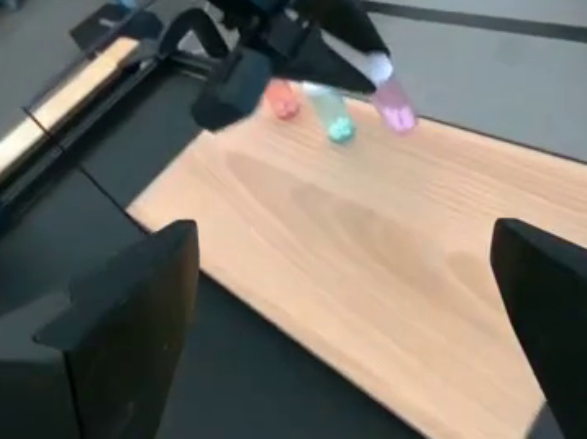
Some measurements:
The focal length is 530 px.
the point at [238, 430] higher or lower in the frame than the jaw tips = lower
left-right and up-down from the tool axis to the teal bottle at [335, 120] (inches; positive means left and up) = (-1.0, -3.1)
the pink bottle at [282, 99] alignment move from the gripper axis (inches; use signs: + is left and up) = (0.8, -2.9)
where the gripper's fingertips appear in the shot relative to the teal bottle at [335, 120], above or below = below
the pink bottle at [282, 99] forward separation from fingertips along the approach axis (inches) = 15.0
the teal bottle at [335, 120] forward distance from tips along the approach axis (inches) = 13.1
